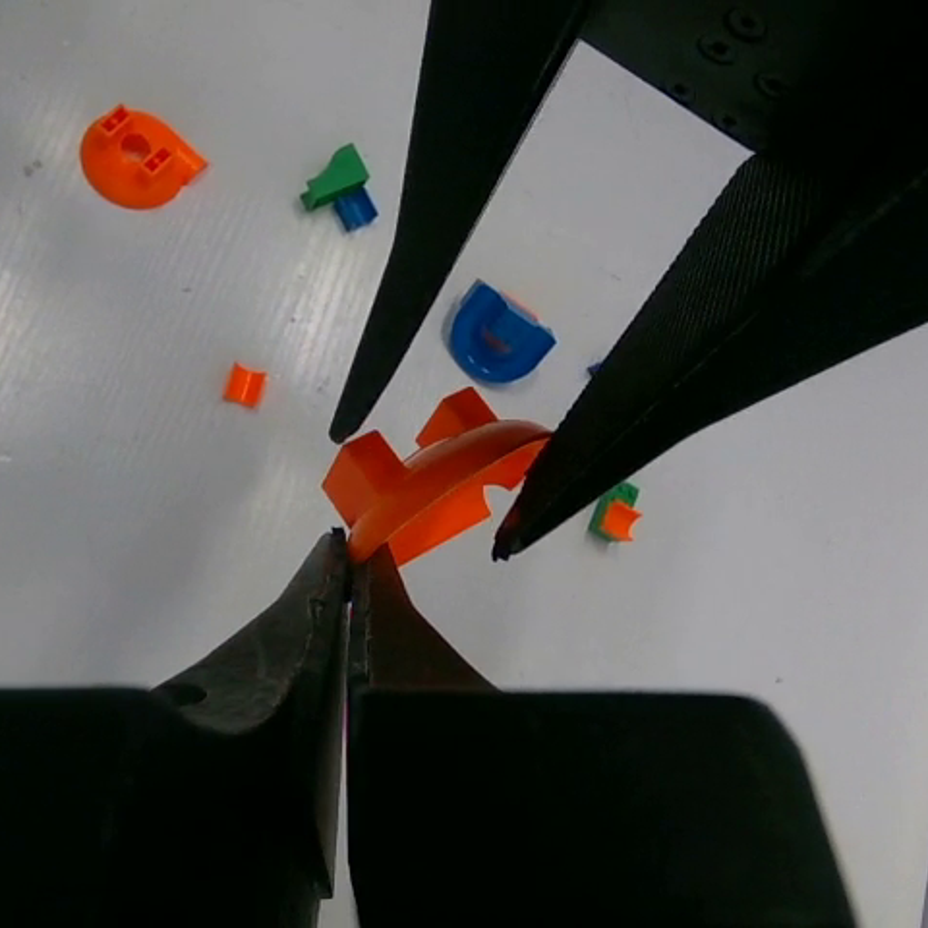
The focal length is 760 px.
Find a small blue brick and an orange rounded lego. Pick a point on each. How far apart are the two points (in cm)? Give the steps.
Small blue brick: at (354, 207), depth ≈ 37.6 cm
Orange rounded lego: at (136, 159), depth ≈ 35.1 cm
Difference across the image ≈ 10.2 cm
Depth difference = 37.6 - 35.1 = 2.5 cm
Total distance = √(difference across the image² + depth difference²) = √(10.2² + 2.5²) = 10.5 cm
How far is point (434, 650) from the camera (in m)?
0.09
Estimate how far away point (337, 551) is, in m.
0.13
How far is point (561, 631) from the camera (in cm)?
39.6
